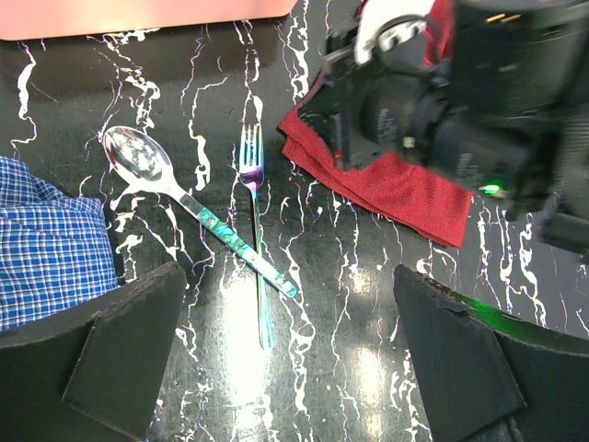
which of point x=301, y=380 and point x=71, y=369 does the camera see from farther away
point x=301, y=380
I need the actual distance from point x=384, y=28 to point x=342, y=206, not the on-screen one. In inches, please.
8.0
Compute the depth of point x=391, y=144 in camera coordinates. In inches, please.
8.9
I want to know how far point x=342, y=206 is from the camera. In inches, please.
15.0
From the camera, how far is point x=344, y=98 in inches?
8.7
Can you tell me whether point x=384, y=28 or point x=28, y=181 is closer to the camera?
point x=384, y=28
